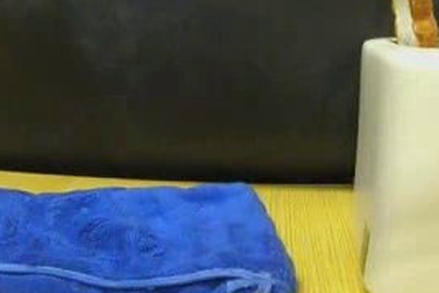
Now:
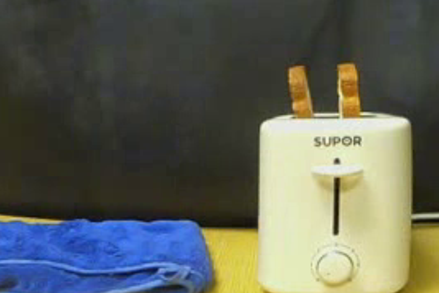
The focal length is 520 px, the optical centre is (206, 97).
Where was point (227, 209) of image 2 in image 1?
[296, 161]
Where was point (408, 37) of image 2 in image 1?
out of view
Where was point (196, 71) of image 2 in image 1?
out of view
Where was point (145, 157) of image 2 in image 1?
[178, 97]
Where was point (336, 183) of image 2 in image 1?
out of view
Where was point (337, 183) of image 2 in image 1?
out of view
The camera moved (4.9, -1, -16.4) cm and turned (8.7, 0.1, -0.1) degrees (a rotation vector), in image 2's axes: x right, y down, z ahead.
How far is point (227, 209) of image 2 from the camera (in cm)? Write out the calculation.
Same point in image 1: (296, 161)
Lens distortion: too large to triangulate
Estimated depth ≈ 64.9 cm
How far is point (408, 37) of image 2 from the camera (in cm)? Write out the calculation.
Same point in image 1: out of view, so can't triangulate
Estimated depth ≈ 58.3 cm
